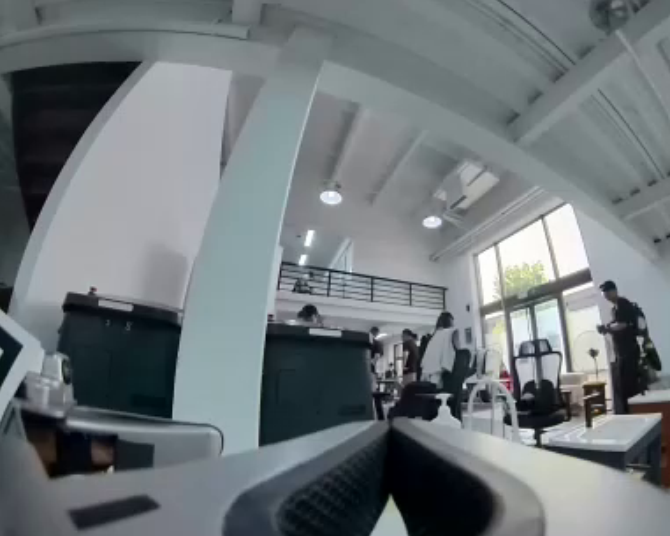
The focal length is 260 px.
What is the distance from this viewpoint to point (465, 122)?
1.46m

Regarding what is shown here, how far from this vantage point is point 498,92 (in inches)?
55.93

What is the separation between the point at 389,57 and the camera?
1.37 meters

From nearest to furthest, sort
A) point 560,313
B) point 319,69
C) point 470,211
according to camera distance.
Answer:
point 319,69 < point 560,313 < point 470,211

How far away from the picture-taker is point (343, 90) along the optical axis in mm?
1411

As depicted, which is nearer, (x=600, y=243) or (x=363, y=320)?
(x=600, y=243)

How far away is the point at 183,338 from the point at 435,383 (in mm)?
1462

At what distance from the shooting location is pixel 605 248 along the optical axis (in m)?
3.08

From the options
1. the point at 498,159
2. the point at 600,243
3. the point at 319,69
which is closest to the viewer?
the point at 319,69

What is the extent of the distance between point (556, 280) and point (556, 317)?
77.8 centimetres

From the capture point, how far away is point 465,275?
652.8cm

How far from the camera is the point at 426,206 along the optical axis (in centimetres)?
680.5

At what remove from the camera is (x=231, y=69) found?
132.4 centimetres

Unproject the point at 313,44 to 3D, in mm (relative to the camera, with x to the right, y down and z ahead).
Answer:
(-163, -1210, 1237)

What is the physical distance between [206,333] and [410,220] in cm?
720.8

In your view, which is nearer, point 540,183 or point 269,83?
point 269,83

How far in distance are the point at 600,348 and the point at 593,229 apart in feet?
7.14

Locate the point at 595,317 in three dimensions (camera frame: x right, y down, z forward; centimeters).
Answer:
(462.1, 83.7, 329.4)

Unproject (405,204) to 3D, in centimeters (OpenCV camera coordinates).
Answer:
(188.4, -176.1, 698.5)

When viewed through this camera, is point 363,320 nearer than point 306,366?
No

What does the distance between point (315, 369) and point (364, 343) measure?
0.23 m

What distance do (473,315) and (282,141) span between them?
21.321ft

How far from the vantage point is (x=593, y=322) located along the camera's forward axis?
3313 millimetres
